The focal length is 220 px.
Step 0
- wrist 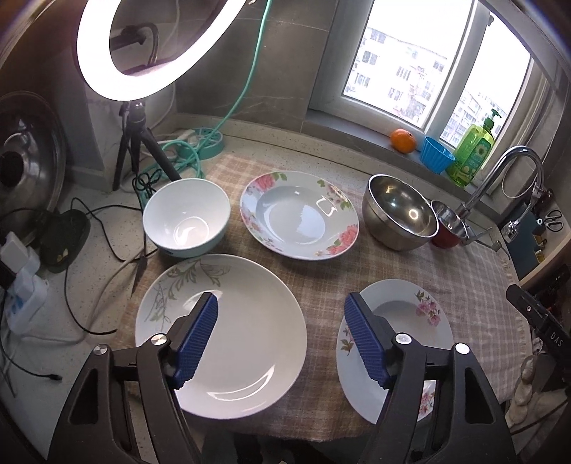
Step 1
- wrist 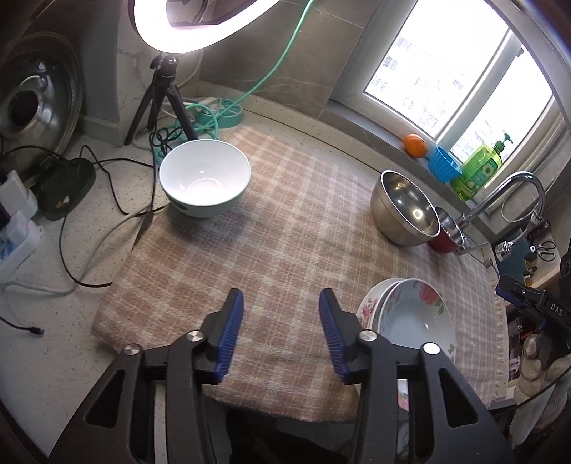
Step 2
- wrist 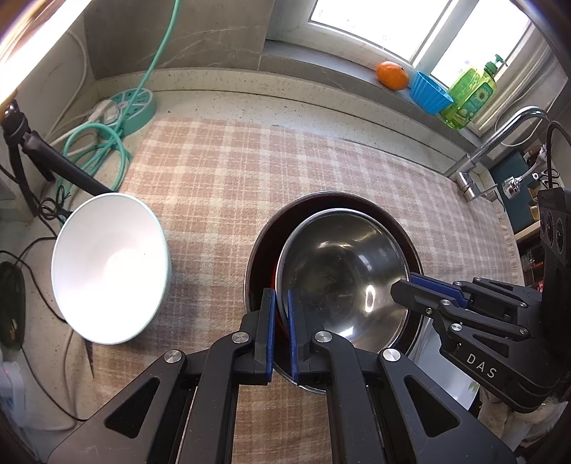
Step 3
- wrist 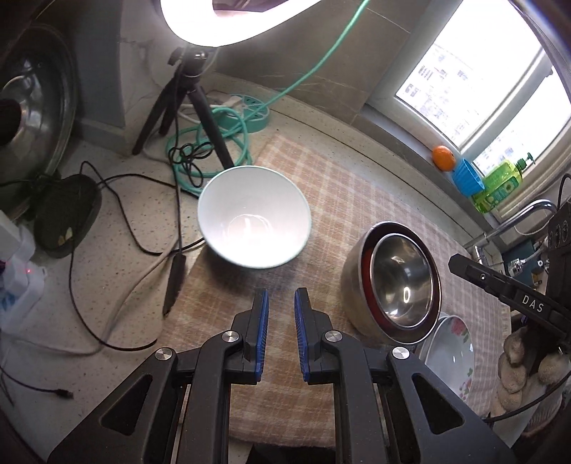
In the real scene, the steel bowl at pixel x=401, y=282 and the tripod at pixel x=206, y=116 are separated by thirty-two centimetres, point to point.
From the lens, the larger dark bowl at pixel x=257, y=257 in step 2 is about thirteen centimetres away.
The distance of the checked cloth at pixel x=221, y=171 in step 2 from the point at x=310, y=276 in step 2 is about fifteen centimetres.
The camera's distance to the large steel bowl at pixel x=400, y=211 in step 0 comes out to thirty-six centimetres.
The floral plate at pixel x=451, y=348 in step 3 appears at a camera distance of twenty-four centimetres.
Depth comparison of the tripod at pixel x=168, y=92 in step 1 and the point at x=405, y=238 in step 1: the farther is the point at x=405, y=238 in step 1.
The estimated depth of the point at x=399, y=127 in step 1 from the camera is fifty-four centimetres.
